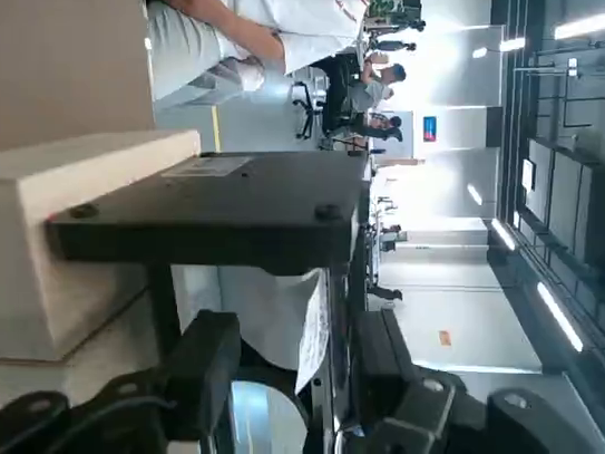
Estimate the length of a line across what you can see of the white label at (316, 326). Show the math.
Physical size ≈ 5.3 cm
Edge pixels: (305, 385), (327, 276)
Apparent size = √((327 − 305)² + (385 − 276)²) = 111 px
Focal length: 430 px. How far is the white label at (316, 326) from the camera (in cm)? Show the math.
Depth = focal length × physical size / apparent size = 430 × 5.3 / 111 = 20.5 cm
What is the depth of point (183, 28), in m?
1.023
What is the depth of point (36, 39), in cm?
33.0
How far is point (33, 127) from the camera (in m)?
0.326
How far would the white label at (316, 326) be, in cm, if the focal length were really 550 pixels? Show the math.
Depth = focal length × physical size / apparent size = 550 × 5.3 / 111 = 26.3 cm
